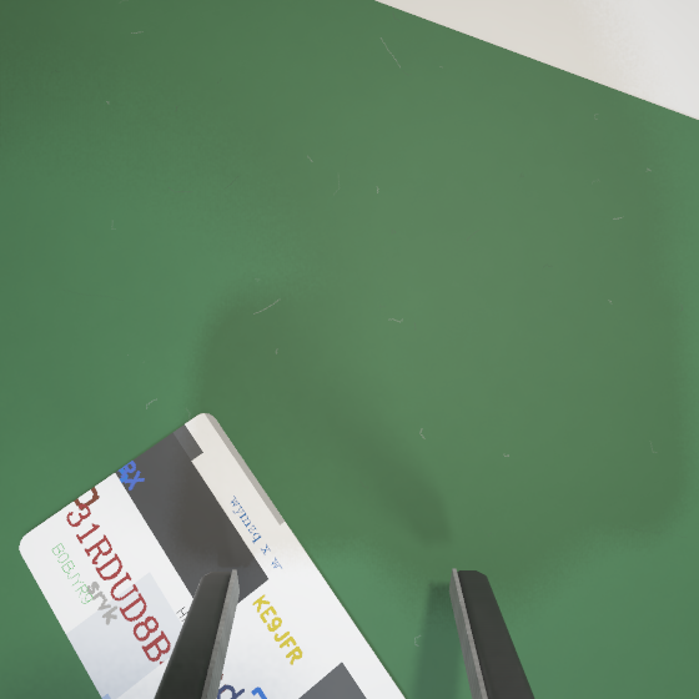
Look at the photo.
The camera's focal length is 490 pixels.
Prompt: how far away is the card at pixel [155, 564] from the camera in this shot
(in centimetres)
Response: Approx. 11.7 cm

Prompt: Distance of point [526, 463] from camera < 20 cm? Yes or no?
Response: Yes

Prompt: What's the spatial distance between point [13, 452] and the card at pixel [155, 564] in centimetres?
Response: Approx. 4.6 cm

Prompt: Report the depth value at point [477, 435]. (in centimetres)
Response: Approx. 12.8 cm

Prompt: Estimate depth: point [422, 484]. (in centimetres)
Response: Approx. 12.4 cm

